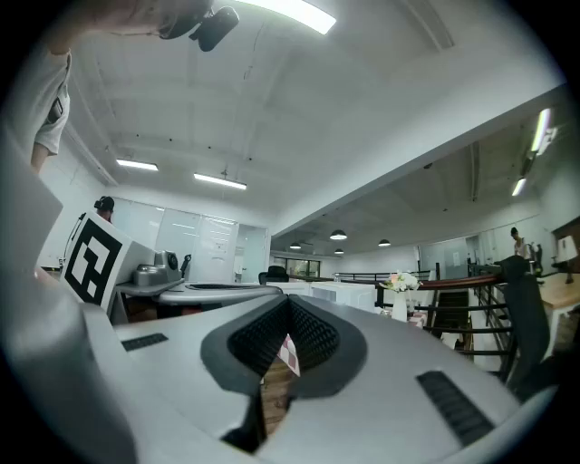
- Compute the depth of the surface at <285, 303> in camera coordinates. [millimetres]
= 96
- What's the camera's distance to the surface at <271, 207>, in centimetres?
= 447.2
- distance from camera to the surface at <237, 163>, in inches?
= 128.1
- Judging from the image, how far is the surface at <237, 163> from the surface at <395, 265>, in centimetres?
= 648.9
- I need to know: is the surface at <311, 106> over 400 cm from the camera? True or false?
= false
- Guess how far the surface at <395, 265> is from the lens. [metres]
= 4.542
